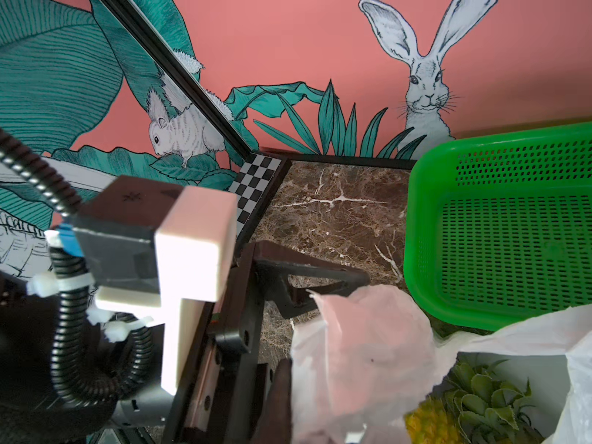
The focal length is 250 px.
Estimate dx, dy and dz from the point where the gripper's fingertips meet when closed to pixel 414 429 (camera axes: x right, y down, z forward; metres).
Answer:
(0.134, 0.164, 0.183)

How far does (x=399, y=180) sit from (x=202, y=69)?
509mm

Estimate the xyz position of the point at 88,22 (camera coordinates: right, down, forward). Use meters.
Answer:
(-0.397, -0.356, 0.474)

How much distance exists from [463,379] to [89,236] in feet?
1.41

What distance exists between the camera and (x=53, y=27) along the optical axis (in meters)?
0.43

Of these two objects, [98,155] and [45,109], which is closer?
[45,109]

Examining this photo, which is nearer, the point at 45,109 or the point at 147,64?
the point at 45,109

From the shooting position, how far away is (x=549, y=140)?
0.36 metres

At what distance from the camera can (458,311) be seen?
32.1cm

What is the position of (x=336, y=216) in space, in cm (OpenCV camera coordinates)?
(9.1, -1.1, 56.2)

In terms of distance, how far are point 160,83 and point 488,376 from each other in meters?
0.81

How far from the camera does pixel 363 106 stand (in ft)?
1.63

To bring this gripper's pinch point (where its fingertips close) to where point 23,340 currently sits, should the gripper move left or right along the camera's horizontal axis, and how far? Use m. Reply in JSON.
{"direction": "left", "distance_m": 0.119}

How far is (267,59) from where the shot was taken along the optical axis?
1.625ft

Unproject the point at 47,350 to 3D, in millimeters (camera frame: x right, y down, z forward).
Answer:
(-118, 57, 113)

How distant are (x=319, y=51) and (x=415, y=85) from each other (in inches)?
6.71

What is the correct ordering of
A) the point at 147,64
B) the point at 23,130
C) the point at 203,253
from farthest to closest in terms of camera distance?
the point at 147,64, the point at 23,130, the point at 203,253

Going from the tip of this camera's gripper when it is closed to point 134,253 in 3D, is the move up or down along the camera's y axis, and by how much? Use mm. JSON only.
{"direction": "up", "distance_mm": 44}

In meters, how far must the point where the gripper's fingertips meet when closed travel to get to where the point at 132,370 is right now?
0.10

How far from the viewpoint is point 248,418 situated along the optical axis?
0.450 ft

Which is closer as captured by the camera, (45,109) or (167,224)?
(167,224)

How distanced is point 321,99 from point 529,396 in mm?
544

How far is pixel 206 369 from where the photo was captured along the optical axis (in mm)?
122

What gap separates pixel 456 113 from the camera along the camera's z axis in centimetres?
43.4

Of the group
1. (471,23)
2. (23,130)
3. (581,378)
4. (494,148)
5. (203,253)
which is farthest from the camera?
(23,130)

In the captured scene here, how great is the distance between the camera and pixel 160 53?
0.57 meters

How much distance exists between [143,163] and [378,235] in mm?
558
